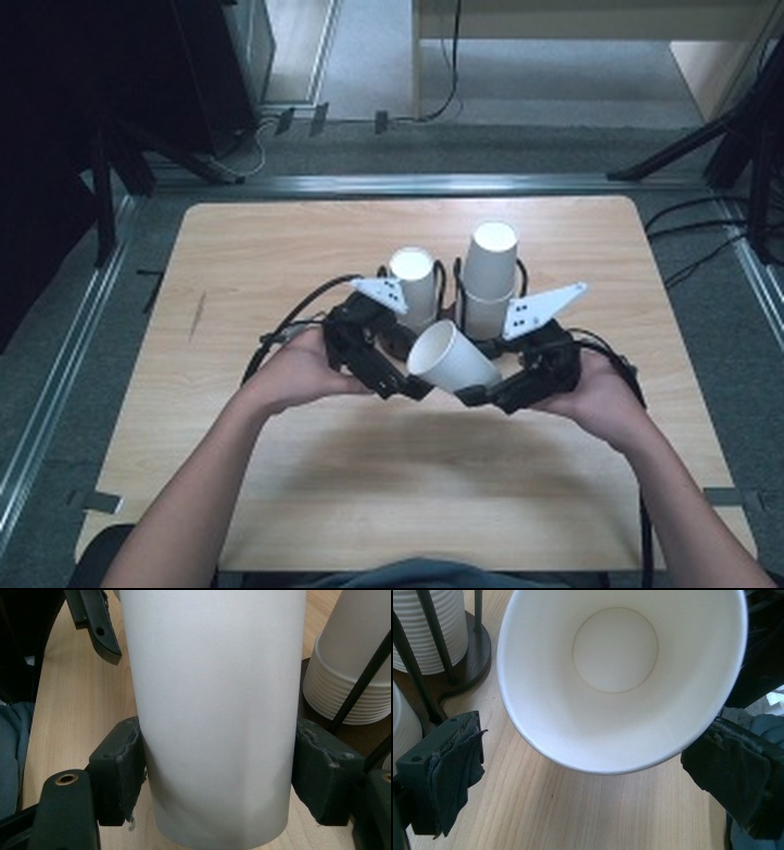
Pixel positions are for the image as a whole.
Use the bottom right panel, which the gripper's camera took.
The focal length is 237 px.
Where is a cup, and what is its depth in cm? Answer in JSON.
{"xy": [615, 671], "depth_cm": 10.9}
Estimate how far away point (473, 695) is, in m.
0.22
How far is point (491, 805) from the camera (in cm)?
18.8
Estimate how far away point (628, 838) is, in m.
0.20
